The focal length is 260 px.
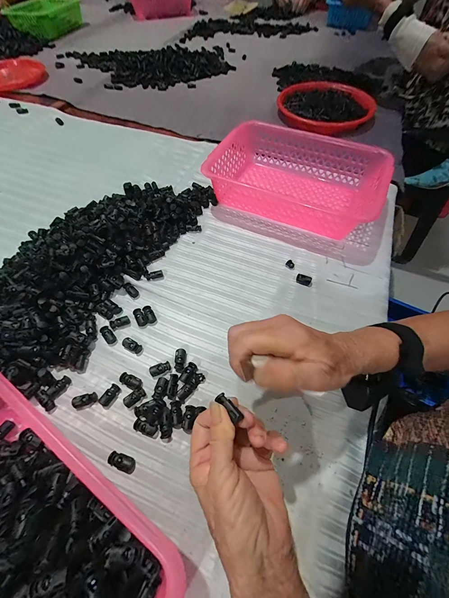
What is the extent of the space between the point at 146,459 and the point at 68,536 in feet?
0.30

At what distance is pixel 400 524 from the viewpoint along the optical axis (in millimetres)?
206

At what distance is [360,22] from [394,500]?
3.170 feet

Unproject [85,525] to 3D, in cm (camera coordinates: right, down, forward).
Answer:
(-11.7, 19.1, 21.6)

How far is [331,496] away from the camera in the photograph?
26.5 centimetres

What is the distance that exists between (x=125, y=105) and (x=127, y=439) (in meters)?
0.85

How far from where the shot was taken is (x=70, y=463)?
0.736ft

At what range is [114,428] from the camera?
0.30m

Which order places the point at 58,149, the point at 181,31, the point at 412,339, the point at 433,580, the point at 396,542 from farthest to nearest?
1. the point at 181,31
2. the point at 58,149
3. the point at 412,339
4. the point at 396,542
5. the point at 433,580

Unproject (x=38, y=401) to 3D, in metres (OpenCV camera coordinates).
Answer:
(-0.229, 0.127, 0.317)

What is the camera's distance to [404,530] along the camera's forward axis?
201mm

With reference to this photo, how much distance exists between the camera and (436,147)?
573 millimetres

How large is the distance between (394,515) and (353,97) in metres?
0.74

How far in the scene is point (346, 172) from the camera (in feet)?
1.57

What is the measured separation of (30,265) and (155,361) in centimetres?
23.0

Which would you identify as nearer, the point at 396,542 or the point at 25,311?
the point at 396,542

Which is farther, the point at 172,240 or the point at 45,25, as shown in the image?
the point at 45,25

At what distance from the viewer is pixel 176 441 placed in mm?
300

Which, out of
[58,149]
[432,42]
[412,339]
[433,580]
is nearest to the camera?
[433,580]

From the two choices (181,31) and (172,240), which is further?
(181,31)

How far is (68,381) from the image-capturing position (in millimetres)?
332

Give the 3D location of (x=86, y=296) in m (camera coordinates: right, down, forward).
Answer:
(-0.204, -0.004, 0.380)

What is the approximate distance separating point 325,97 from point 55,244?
0.66m
